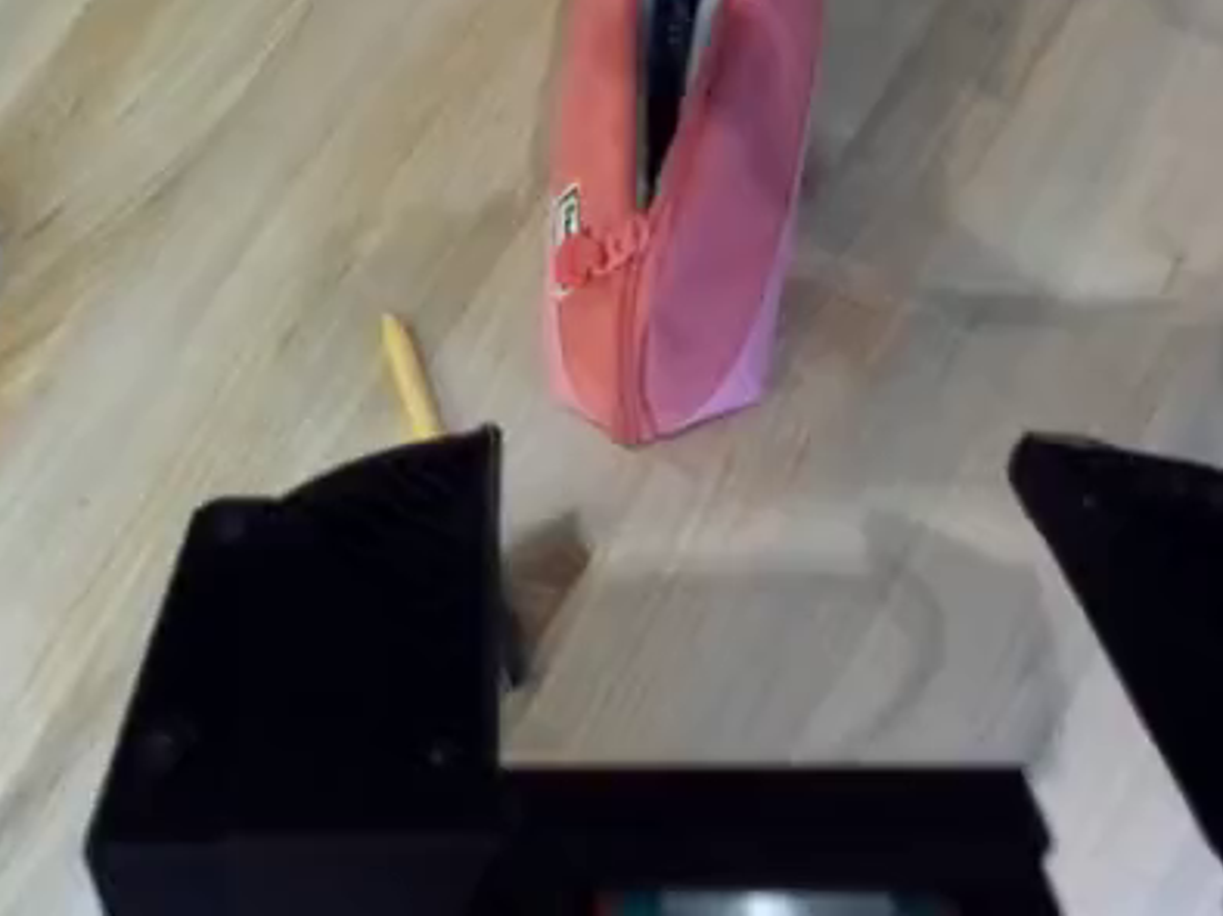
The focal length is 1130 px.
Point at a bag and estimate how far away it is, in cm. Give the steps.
Pixel: (668, 66)
Opposite edges: (557, 98), (806, 135)
Size in pixels = sqrt((806 - 557)^2 + (135 - 98)^2) = 252 px
Physical size ≈ 8.3 cm
Distance from the camera = focal length * physical size / size in pixels = 1130 * 8.3 / 252 = 37.2 cm
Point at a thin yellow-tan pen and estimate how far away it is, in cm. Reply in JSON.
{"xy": [405, 361], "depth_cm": 42.6}
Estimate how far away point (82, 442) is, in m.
0.447
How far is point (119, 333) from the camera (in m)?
0.457
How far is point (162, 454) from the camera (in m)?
0.440
